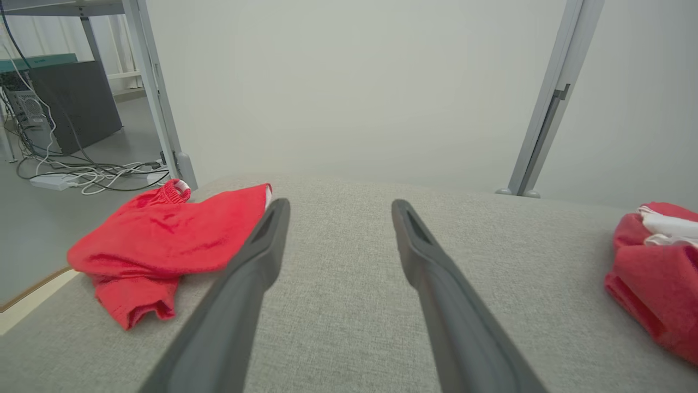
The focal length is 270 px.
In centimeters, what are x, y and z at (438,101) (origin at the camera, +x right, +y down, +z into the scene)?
(20.8, -20.7, 62.0)

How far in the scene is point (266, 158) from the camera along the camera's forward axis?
79.3 centimetres

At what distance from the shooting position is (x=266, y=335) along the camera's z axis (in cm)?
20.0

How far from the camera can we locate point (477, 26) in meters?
0.536

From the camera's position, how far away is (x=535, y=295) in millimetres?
229

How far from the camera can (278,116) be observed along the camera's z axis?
0.722 m

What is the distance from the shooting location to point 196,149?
32.87 inches

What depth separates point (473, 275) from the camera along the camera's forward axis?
9.78 inches

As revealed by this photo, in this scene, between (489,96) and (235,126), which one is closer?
(489,96)

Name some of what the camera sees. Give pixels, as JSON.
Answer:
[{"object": "garment", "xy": [654, 273]}]

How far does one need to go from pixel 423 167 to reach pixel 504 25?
0.346 m

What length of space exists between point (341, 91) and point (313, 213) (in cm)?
41.6

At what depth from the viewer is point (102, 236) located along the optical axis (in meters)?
0.237

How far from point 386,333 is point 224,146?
0.768 meters

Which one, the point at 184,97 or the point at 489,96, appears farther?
the point at 184,97

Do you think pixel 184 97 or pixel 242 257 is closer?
pixel 242 257

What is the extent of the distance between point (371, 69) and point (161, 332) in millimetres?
604

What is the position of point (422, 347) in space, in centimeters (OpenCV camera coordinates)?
(5.3, 11.3, 19.2)
